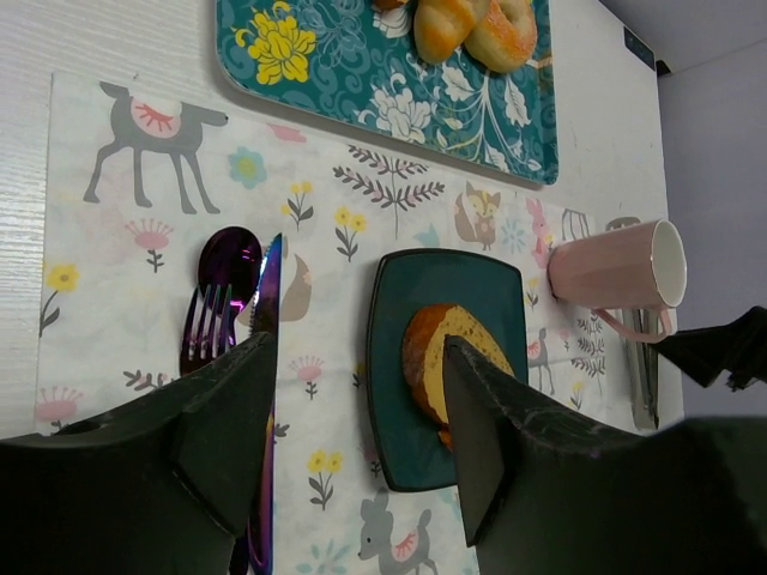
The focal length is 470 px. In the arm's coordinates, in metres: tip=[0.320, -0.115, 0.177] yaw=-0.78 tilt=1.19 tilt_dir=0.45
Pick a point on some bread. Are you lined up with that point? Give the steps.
Bread: pixel (444, 23)
Going straight down, the gripper lands at: (193, 357)
Offset right in the picture ≈ 0.165 m
Offset up in the picture ≈ 0.274 m
Picture right, in the arm's axes = (cos(yaw), sin(yaw)) = (cos(-0.78), sin(-0.78)) = (0.711, -0.703)
Picture up, in the arm's axes = (-sin(yaw), cos(yaw)) = (0.703, 0.711)
Move = offset right × picture right + offset up × picture up = 0.165 × (0.711, -0.703) + 0.274 × (0.703, 0.711) = (0.310, 0.079) m
Goal = tip + move = (0.320, -0.115) + (0.310, 0.079) = (0.630, -0.036) m
Distance to move = √(0.310² + 0.079²) = 0.320 m
Lined up (within 0.02 m)? 0.320 ≥ 0.02, so no
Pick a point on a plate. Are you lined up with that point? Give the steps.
Plate: pixel (414, 278)
Going straight down, the gripper lands at: (193, 357)
Offset right in the picture ≈ 0.152 m
Offset up in the picture ≈ 0.064 m
Picture right, in the arm's axes = (cos(yaw), sin(yaw)) = (cos(-0.78), sin(-0.78)) = (0.711, -0.703)
Picture up, in the arm's axes = (-sin(yaw), cos(yaw)) = (0.703, 0.711)
Move = offset right × picture right + offset up × picture up = 0.152 × (0.711, -0.703) + 0.064 × (0.703, 0.711) = (0.153, -0.061) m
Goal = tip + move = (0.320, -0.115) + (0.153, -0.061) = (0.473, -0.176) m
Distance to move = √(0.153² + (-0.061)²) = 0.165 m
Lined up (within 0.02 m)? 0.165 ≥ 0.02, so no
